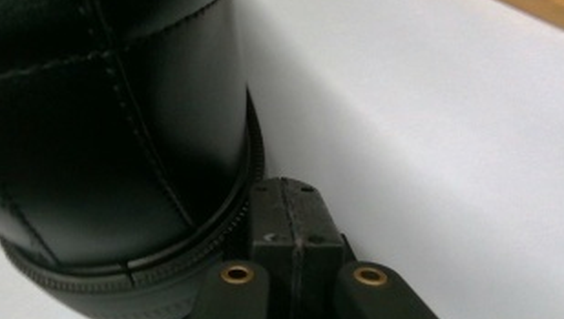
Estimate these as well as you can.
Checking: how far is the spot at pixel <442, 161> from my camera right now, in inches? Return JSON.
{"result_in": 6.0}

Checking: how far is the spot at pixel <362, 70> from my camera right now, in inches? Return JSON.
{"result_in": 6.9}

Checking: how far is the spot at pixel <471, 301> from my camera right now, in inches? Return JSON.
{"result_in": 5.1}

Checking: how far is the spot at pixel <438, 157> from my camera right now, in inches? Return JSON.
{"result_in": 6.1}

